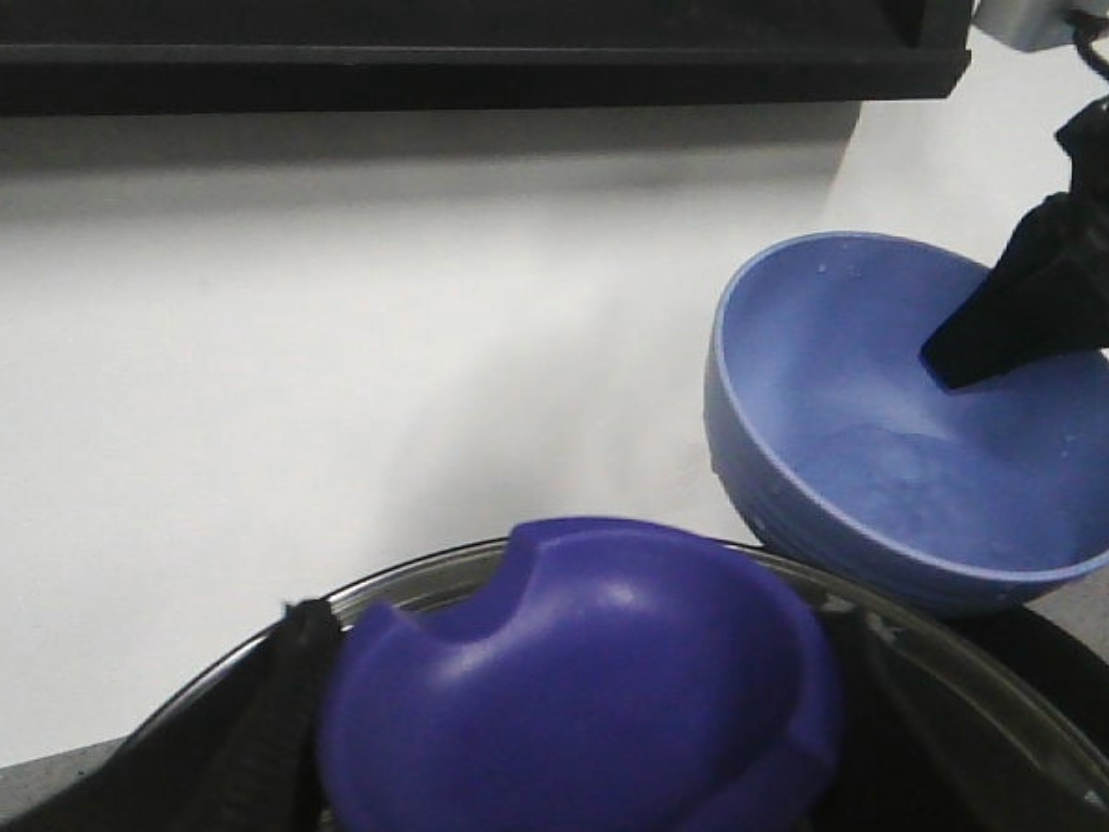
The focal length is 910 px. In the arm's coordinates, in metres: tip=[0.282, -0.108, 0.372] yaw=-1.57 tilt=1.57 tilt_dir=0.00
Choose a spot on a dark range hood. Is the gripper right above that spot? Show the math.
Dark range hood: at (60, 56)
Spot straight below the gripper: (576, 670)
Gap right in the image ~ -0.164 m
Gap up in the image ~ 0.231 m
Image right, in the arm's axes = (cos(yaw), sin(yaw)) = (cos(-1.57), sin(-1.57)) = (0.001, -1.000)
Image up, in the arm's axes = (-sin(yaw), cos(yaw)) = (1.000, 0.001)
Move = gap right * image right + gap up * image up = -0.164 * (0.001, -1.000) + 0.231 * (1.000, 0.001) = (0.231, 0.164) m
Goal = tip + move = (0.282, -0.108) + (0.231, 0.164) = (0.513, 0.056) m
Distance to move = sqrt(0.231**2 + 0.164**2) = 0.283 m
Lined up (within 0.02 m)? 0.283 >= 0.02, so no
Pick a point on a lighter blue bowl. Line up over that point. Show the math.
Lighter blue bowl: at (977, 497)
Spot straight below the gripper: (576, 670)
Gap right in the image ~ 0.136 m
Gap up in the image ~ 0.185 m
Image right, in the arm's axes = (cos(yaw), sin(yaw)) = (cos(-1.57), sin(-1.57)) = (0.001, -1.000)
Image up, in the arm's axes = (-sin(yaw), cos(yaw)) = (1.000, 0.001)
Move = gap right * image right + gap up * image up = 0.136 * (0.001, -1.000) + 0.185 * (1.000, 0.001) = (0.185, -0.136) m
Goal = tip + move = (0.282, -0.108) + (0.185, -0.136) = (0.467, -0.244) m
Distance to move = sqrt(0.185**2 + (-0.136)**2) = 0.230 m
Already lined up (within 0.02 m)? 0.230 >= 0.02, so no
